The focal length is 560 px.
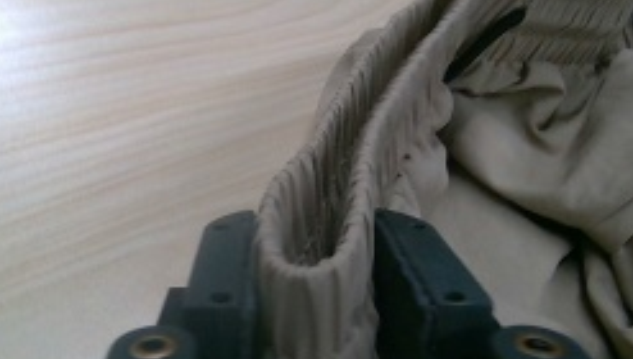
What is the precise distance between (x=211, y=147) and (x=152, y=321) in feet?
0.274

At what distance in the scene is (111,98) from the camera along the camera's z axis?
0.222 meters

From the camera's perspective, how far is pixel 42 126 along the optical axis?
0.198 m

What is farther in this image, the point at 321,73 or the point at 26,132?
the point at 321,73

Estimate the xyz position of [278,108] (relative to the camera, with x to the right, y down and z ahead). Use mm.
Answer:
(-18, -32, 258)

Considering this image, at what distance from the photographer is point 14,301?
0.150 m

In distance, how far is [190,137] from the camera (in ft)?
0.734

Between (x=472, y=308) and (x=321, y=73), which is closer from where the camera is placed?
(x=472, y=308)

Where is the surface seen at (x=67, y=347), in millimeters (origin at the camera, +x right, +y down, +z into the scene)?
(-70, 47, 147)

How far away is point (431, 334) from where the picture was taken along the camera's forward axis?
0.247 ft

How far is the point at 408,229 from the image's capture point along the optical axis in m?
0.099

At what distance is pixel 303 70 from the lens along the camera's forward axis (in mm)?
288

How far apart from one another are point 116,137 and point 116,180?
0.075ft

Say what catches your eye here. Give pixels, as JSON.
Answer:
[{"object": "folded band", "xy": [313, 301]}]

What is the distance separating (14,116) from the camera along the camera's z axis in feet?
0.642

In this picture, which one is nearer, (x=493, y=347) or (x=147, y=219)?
(x=493, y=347)

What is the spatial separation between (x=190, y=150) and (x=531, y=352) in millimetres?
170
